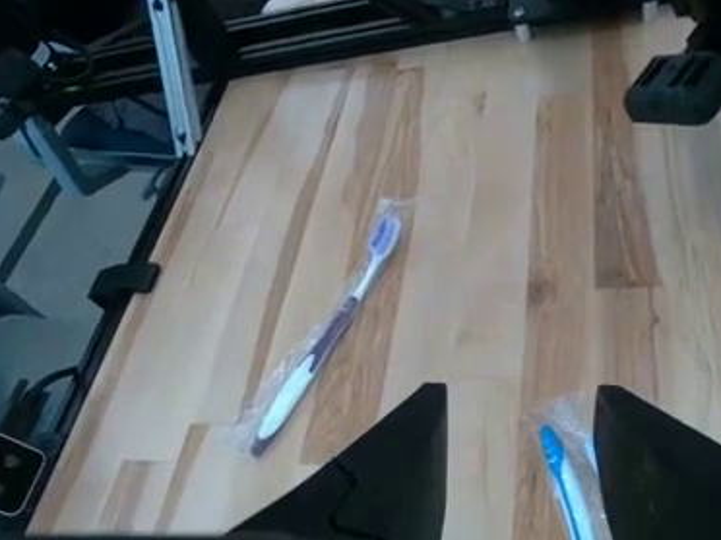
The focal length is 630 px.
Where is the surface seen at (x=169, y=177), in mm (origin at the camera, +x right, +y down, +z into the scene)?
(-171, -85, 616)

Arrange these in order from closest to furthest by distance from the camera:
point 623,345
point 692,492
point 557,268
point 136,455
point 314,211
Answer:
point 692,492 < point 623,345 < point 557,268 < point 136,455 < point 314,211

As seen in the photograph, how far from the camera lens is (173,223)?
1.886 feet

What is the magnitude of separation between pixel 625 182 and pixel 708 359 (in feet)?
0.476

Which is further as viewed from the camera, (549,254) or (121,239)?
(121,239)

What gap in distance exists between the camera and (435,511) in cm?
8.6

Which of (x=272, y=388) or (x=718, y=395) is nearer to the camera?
(x=718, y=395)

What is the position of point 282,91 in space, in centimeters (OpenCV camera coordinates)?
(-7.3, -17.2, 63.8)

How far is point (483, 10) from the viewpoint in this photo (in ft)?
1.848

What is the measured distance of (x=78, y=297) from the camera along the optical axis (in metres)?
0.568

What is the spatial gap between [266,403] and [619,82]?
35.8cm

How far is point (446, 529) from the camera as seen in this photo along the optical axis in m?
0.325

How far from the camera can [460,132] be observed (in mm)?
508

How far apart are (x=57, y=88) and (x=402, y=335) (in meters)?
0.564

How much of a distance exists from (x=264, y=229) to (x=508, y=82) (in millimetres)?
236

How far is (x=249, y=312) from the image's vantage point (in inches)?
18.79

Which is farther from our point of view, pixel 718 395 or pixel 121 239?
pixel 121 239

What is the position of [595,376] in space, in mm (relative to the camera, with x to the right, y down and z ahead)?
(135, 61, 342)

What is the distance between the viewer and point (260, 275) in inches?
19.48

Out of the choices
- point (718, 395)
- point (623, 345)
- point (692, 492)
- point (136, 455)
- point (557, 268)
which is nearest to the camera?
point (692, 492)

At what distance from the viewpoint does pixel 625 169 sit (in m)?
0.422

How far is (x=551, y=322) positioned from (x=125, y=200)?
436mm

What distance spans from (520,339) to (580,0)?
32.1 cm
